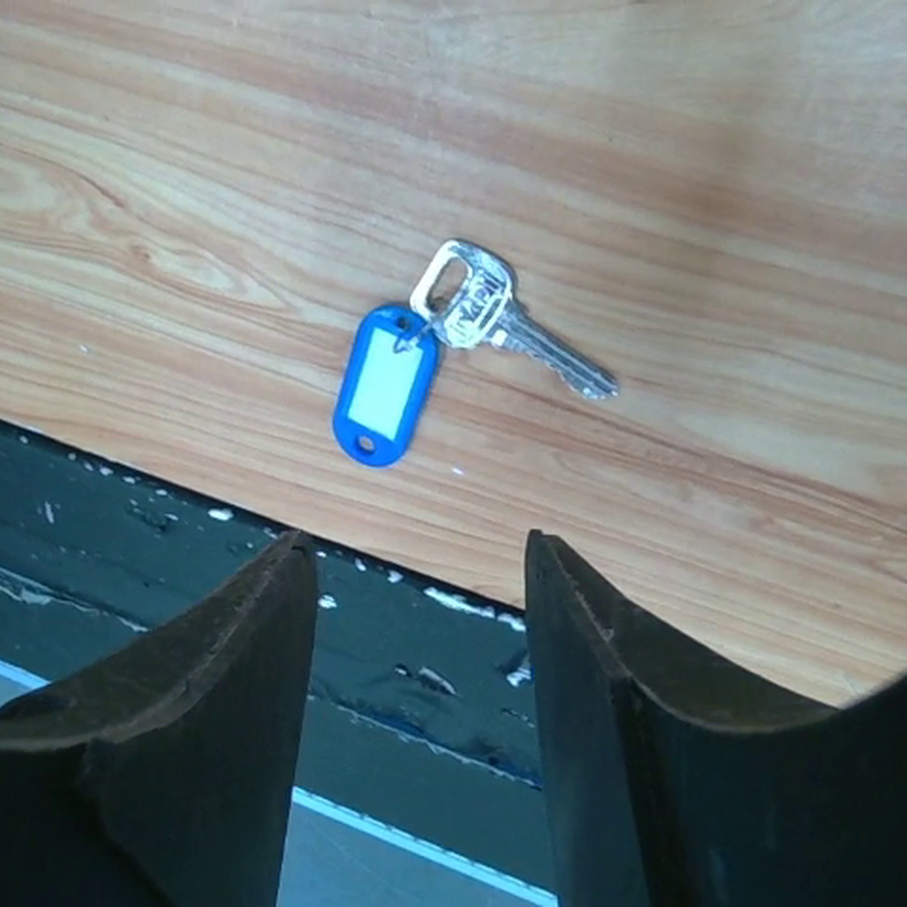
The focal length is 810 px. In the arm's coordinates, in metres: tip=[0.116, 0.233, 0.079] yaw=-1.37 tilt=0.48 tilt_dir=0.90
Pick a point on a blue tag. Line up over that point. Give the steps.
Blue tag: pixel (388, 388)
Spot straight below the gripper: (486, 393)
Gap right in the picture ~ -0.026 m
Gap up in the picture ~ -0.001 m
Picture right, in the arm's axes = (cos(yaw), sin(yaw)) = (cos(-1.37), sin(-1.37)) = (0.199, -0.980)
Picture up, in the arm's axes = (-sin(yaw), cos(yaw)) = (0.980, 0.199)
Move = gap right * picture right + gap up * picture up = -0.026 * (0.199, -0.980) + (-0.001) * (0.980, 0.199) = (-0.006, 0.025) m
Goal = tip + move = (0.116, 0.233) + (-0.006, 0.025) = (0.110, 0.258) m
Distance to move = sqrt((-0.006)**2 + 0.025**2) = 0.026 m
Lined up before the move (within 0.02 m)? 0.026 >= 0.02, so no
